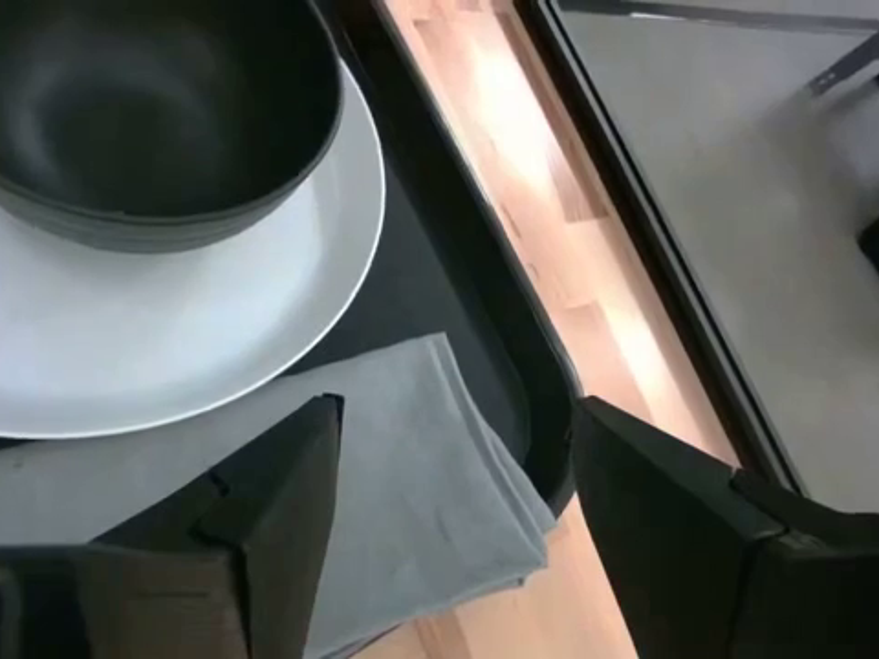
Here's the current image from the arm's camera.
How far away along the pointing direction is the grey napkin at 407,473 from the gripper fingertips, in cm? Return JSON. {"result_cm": 12.3}
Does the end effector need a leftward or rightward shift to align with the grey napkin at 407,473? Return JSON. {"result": "left"}
